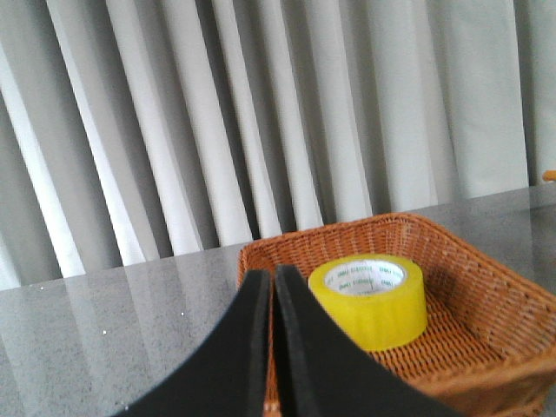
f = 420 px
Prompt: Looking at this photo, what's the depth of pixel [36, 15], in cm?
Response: Maybe 69.1 cm.

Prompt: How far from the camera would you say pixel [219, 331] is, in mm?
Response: 81 mm, roughly.

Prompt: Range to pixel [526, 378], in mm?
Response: About 262 mm.

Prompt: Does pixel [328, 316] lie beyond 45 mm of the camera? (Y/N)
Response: Y.

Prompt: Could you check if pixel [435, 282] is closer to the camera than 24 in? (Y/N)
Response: Y.

